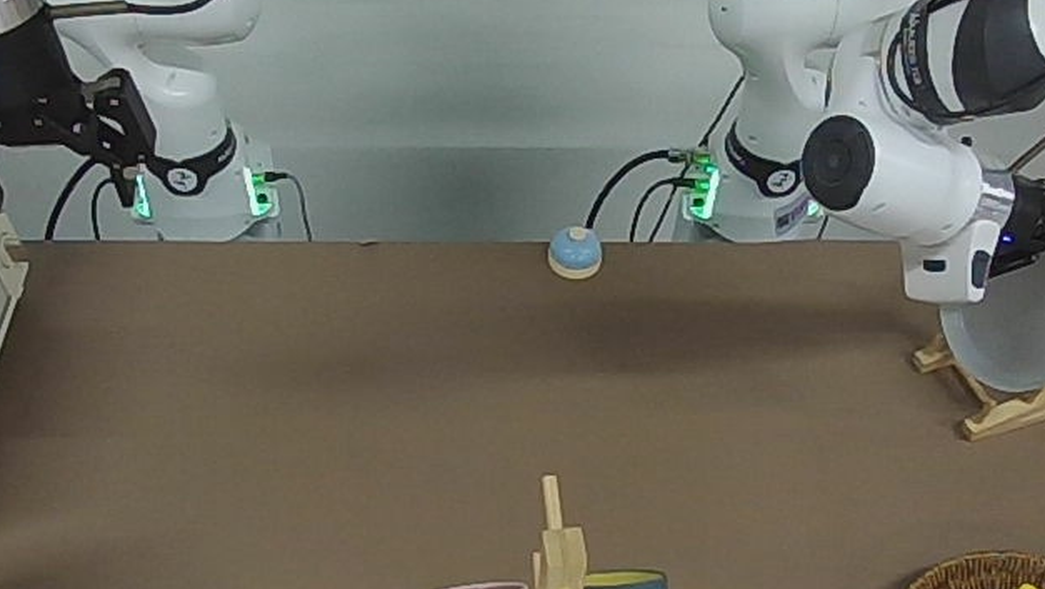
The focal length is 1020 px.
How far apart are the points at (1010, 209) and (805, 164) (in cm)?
19.8
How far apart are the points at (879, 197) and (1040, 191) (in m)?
0.22
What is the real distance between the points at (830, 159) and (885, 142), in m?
0.04
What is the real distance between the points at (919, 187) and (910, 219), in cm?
2.9
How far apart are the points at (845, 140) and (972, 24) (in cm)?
11.3
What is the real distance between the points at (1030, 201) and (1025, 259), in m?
0.11
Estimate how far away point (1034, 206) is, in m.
0.89
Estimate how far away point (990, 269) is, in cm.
97.1
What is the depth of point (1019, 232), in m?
0.89
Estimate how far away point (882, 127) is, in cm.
78.1
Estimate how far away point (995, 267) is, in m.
0.97
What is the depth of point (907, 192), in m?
0.79
